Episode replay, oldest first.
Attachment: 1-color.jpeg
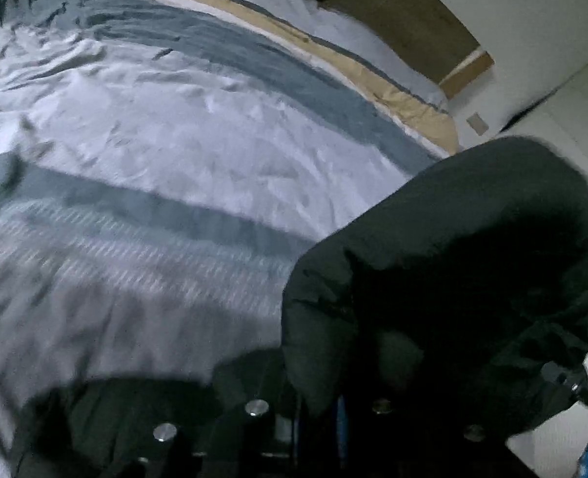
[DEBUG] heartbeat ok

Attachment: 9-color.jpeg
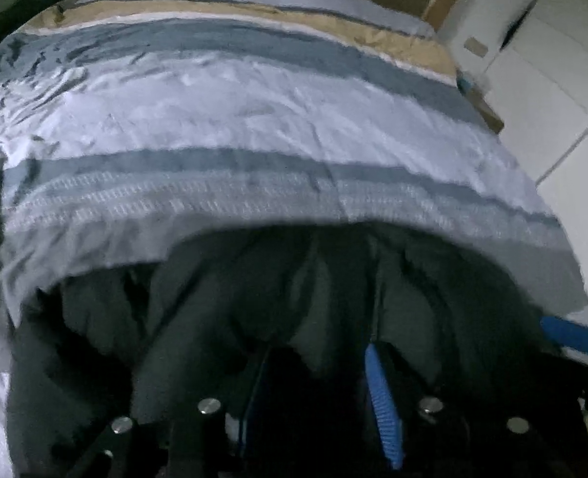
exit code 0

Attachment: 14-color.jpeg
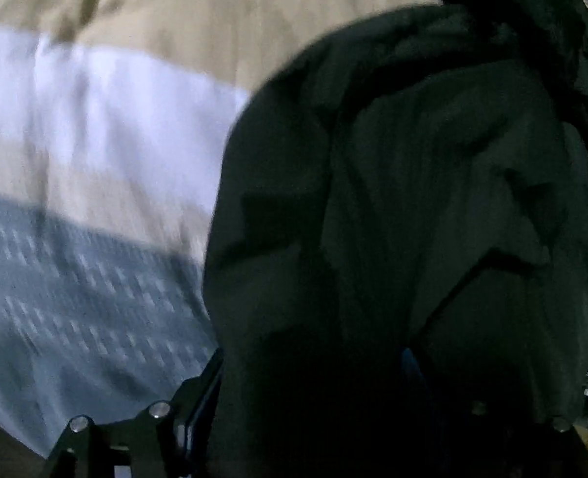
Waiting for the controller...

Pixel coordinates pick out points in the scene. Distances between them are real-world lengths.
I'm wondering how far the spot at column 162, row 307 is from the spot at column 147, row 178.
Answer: 7.2 cm
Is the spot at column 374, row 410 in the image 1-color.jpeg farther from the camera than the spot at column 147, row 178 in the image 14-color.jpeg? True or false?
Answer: False
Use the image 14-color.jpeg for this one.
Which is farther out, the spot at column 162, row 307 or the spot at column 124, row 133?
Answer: The spot at column 162, row 307
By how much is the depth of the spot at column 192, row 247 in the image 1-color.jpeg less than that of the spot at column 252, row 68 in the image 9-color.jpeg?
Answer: 24.8 cm
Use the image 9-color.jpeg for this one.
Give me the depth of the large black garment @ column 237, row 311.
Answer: 14.4 cm
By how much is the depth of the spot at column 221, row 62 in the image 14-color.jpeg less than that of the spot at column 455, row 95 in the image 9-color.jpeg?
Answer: 73.8 cm
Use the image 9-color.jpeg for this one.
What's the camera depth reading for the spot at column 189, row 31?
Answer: 59.2 cm
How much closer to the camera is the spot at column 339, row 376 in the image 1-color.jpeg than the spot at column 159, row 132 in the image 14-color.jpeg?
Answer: 5.9 cm
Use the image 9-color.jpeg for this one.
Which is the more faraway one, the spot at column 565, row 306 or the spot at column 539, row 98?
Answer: The spot at column 539, row 98
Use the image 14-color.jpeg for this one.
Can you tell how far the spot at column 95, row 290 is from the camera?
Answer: 13.9 cm
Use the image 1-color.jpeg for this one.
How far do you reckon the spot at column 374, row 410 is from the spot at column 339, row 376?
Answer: 1.6 cm
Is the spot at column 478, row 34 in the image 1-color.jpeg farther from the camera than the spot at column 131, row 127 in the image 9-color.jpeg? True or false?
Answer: True
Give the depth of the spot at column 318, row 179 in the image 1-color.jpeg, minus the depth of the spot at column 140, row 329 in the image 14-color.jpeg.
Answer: 29.8 cm
